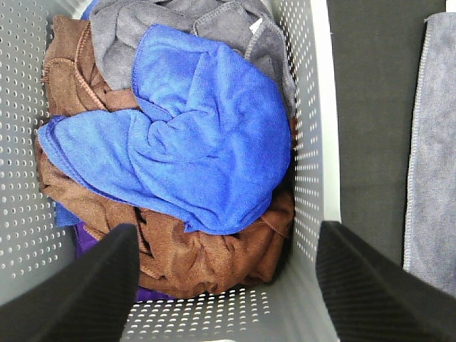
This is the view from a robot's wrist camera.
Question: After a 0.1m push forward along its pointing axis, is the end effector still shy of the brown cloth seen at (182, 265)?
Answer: Yes

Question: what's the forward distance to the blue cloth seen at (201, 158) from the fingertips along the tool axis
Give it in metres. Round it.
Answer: 0.21

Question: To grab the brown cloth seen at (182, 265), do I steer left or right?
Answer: left

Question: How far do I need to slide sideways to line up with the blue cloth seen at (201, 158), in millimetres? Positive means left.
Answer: 21

